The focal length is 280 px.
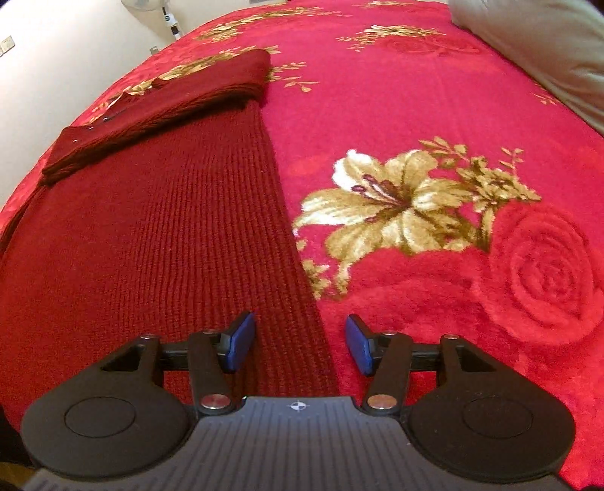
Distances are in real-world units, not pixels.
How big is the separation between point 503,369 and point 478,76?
1.617ft

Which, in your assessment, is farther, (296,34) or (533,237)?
(296,34)

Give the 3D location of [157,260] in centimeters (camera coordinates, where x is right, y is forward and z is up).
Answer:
(-10.9, 20.1, -0.5)

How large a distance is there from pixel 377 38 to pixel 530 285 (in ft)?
1.892

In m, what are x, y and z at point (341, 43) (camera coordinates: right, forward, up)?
(0.087, 0.454, 0.426)

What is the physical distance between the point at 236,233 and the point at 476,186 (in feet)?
0.661

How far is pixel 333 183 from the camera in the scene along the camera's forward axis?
0.225m

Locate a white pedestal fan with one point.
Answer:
[165,14]

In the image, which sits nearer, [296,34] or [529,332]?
[529,332]

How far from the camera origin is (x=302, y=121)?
28.5cm

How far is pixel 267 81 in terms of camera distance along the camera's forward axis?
0.369 metres

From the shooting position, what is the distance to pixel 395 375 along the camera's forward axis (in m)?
0.068

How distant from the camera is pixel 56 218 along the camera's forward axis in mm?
275

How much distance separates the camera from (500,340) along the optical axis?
13.8cm

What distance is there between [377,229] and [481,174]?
0.402 feet

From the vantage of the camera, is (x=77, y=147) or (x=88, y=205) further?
(x=77, y=147)

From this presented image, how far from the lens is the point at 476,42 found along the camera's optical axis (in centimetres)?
45.4

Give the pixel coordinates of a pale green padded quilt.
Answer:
[547, 49]

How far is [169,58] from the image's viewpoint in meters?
0.663
